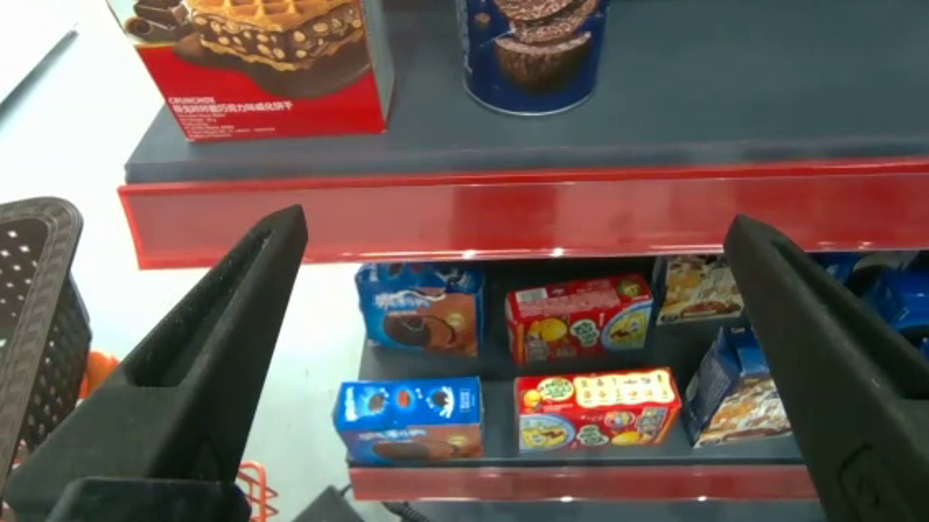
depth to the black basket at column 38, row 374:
26 cm.
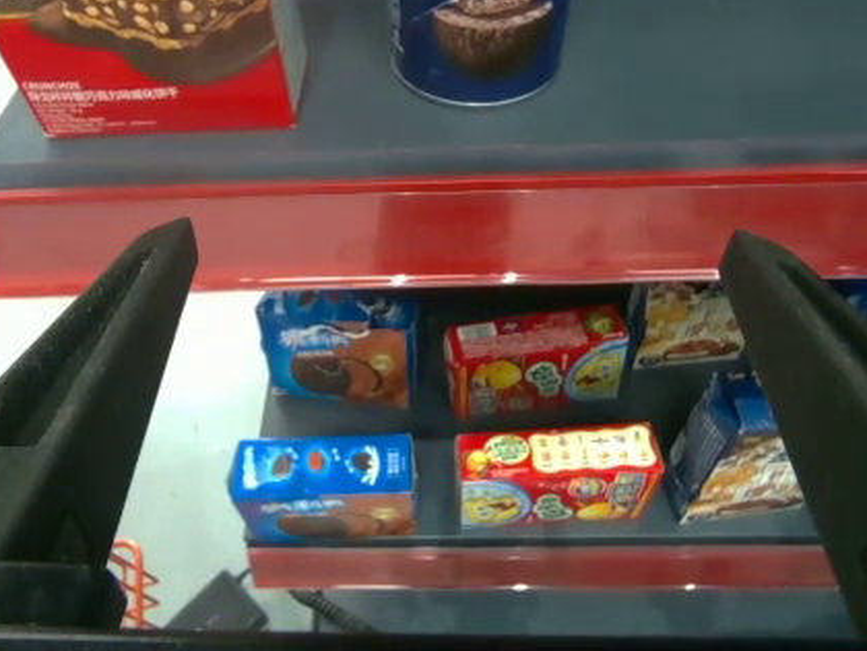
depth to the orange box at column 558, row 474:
49 cm.
